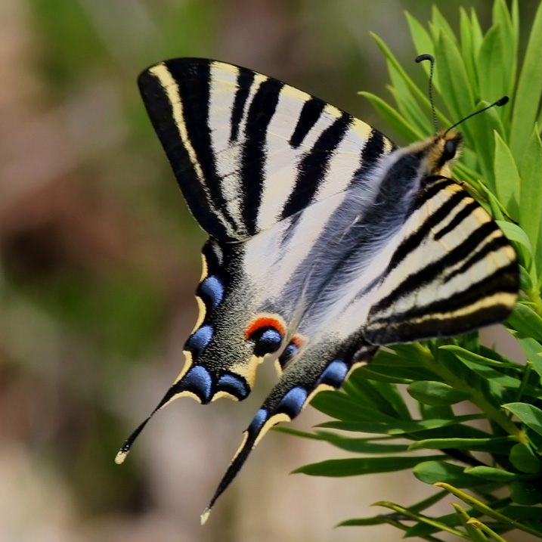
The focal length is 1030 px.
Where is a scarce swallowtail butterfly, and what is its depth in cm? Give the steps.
Location: (313, 240)
Endpoints: (139, 77), (426, 338)
Size in pixels = sqrt((426 - 139)^2 + (338 - 77)^2) = 388 px
Real size: about 5.4 cm
Distance = focal length * real size / size in pixels = 1030 * 5.4 / 388 = 14.3 cm
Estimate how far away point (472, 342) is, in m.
0.112
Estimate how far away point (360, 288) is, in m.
0.136
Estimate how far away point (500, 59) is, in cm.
11.7
